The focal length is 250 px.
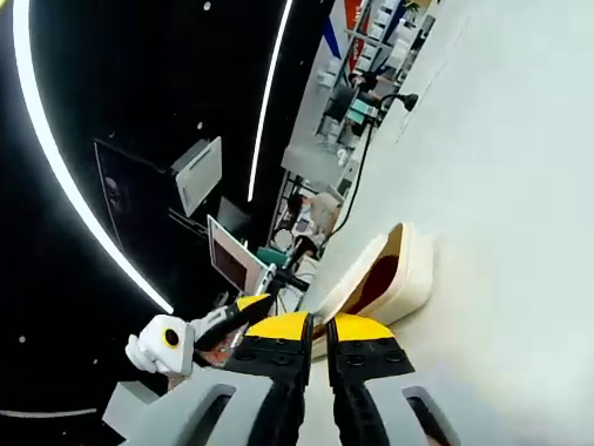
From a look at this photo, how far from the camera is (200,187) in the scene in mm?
3392

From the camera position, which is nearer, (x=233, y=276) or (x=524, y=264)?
(x=524, y=264)

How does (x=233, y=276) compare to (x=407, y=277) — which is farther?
(x=233, y=276)

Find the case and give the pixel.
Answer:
(391, 278)

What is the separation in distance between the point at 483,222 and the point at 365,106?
3.85m

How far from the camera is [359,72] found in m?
4.01

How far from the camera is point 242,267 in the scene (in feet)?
2.51

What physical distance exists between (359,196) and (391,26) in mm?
4488

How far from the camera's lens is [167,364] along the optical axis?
9.08 inches

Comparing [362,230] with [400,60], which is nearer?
[362,230]

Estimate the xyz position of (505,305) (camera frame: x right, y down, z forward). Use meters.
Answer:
(0.068, 0.030, 0.057)

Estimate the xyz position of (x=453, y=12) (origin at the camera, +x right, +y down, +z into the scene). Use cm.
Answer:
(32.6, -44.8, 30.0)

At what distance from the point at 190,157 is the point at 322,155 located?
10.855 feet

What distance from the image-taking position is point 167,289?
4019mm

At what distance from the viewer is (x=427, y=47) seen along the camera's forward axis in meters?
0.50

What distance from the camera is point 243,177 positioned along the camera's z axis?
4797 mm

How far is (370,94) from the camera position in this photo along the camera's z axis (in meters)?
3.89

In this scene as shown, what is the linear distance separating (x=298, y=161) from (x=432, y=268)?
5.94 metres
